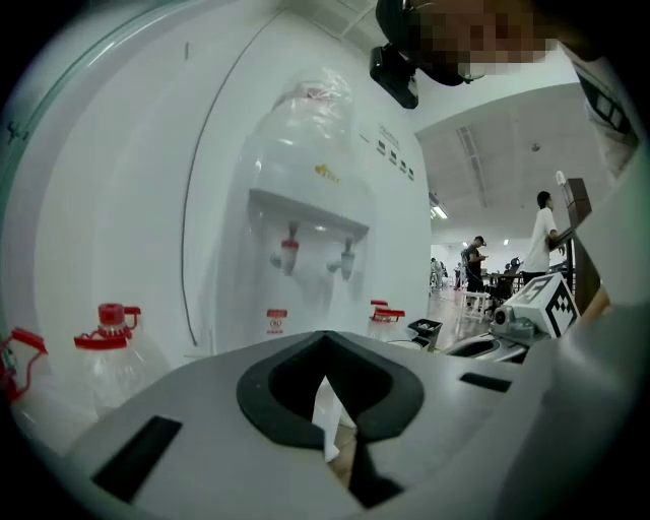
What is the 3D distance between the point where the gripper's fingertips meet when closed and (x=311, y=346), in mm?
28

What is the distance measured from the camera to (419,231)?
1.08m

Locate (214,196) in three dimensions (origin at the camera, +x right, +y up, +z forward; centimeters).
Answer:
(-30.6, 17.3, 36.0)

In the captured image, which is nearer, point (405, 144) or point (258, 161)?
point (258, 161)

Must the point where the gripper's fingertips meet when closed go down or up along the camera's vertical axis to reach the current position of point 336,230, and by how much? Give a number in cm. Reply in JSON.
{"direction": "up", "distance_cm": 11.0}

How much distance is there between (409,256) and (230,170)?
1077 mm

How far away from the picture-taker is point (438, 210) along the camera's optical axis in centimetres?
431.2

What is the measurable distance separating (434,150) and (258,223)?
391.4 centimetres

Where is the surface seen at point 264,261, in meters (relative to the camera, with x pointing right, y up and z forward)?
(-0.093, -0.005, 0.229)

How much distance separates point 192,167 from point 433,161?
13.902 feet

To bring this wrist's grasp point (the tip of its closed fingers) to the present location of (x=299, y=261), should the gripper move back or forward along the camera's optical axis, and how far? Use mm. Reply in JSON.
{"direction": "forward", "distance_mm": 153}

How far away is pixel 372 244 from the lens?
327mm

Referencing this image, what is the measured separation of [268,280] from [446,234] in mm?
6945

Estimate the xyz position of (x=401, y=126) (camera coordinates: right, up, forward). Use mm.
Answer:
(711, 1214, 1066)

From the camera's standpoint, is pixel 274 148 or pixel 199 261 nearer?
pixel 274 148

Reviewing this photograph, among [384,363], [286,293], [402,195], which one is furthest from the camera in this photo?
[402,195]

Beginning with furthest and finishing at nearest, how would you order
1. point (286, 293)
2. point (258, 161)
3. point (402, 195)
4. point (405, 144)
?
point (405, 144) > point (402, 195) > point (286, 293) > point (258, 161)

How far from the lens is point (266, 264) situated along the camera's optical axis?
23.1 cm

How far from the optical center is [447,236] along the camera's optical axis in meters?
5.05

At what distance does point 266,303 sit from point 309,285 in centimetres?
8.0

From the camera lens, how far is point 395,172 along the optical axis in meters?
0.91

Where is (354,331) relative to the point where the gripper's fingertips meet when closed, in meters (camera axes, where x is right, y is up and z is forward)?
(0.058, -0.106, 0.202)

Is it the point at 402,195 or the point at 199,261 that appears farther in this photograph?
the point at 402,195

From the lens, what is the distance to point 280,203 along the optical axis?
0.734ft

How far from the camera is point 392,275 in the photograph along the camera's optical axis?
0.84 m

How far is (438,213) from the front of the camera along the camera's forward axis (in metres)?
4.49

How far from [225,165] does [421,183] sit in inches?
57.55
